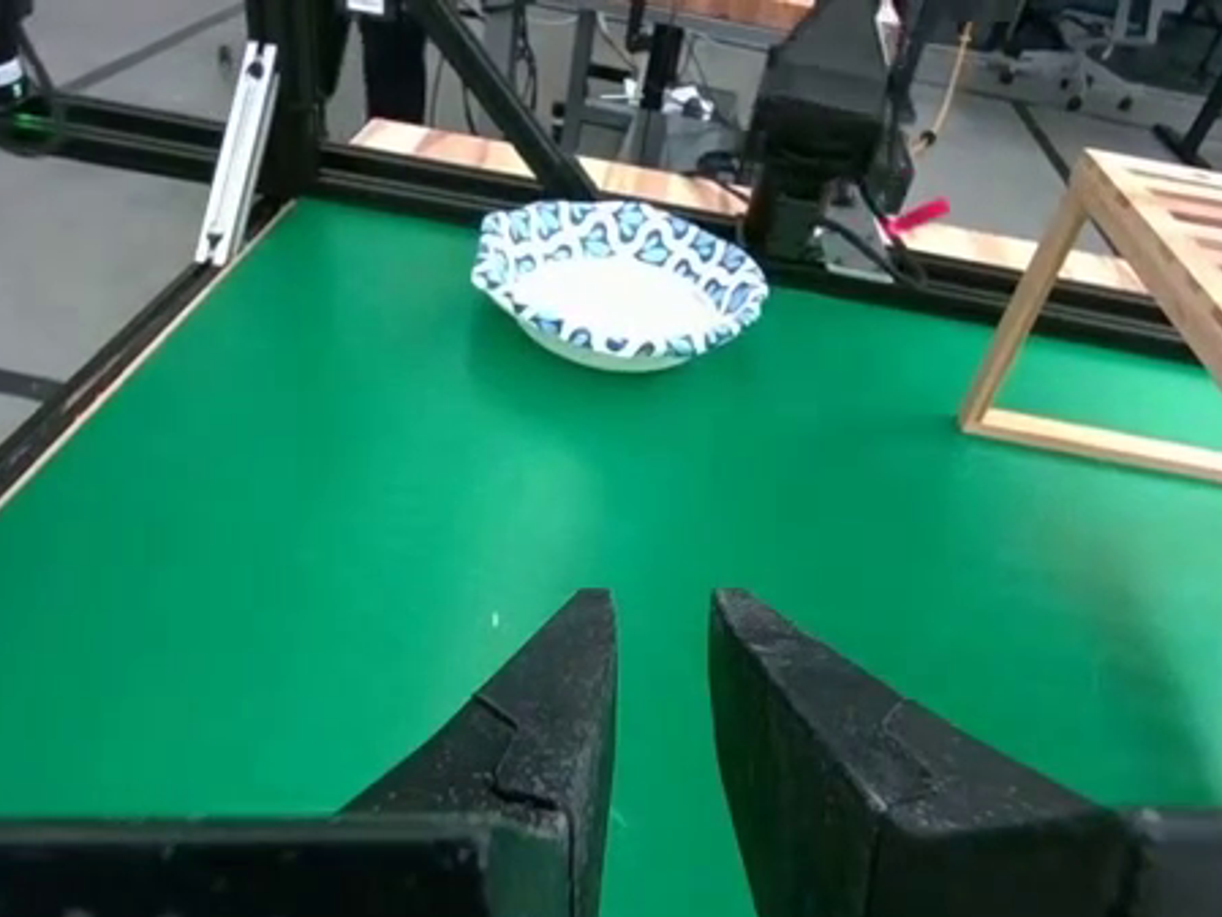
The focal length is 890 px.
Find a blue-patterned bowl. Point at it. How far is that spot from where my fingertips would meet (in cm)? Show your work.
Where the fingertips would meet: pixel (686, 641), depth ≈ 10.9 cm
Blue-patterned bowl: pixel (630, 289), depth ≈ 60.0 cm
Forward = object depth - fingertip depth = 60.0 - 10.9 = 49.1 cm
Right of the fingertips ≈ 0.9 cm
Down from the fingertips ≈ -15.5 cm
Total distance = √(forward² + right² + down²) = √(49.1² + 0.9² + (-15.5)²) = 51.5 cm
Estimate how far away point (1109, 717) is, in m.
0.39
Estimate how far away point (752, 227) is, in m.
0.65
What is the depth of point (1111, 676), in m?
0.41
